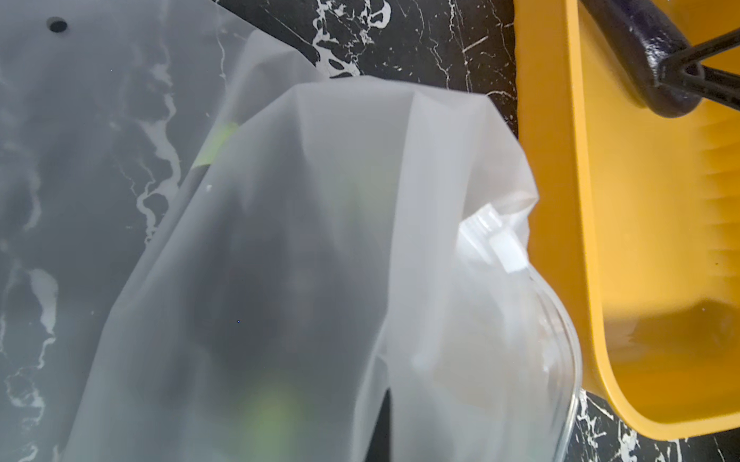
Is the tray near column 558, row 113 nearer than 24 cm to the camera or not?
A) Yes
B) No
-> A
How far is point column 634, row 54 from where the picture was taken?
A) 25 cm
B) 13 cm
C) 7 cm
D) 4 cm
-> A
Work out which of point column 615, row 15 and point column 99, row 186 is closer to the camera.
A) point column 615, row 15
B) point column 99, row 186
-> B
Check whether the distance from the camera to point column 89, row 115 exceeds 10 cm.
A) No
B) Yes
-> B
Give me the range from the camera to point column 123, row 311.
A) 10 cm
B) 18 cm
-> B
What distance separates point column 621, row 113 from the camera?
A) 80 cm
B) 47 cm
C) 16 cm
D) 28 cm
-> D
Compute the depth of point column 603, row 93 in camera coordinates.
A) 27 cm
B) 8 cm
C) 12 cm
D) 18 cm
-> A
